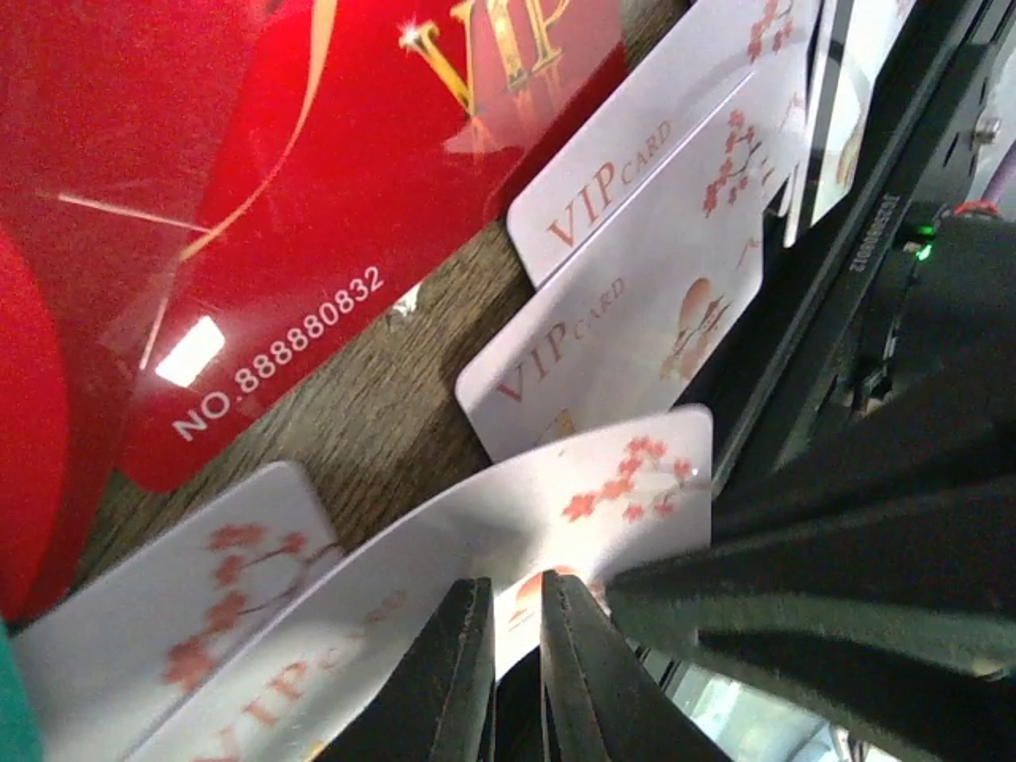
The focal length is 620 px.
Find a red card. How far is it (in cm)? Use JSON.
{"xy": [389, 126], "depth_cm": 6.7}
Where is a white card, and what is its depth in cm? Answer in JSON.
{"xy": [121, 654], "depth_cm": 6.0}
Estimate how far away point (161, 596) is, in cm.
6.2
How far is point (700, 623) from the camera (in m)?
0.10
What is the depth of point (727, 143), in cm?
11.7
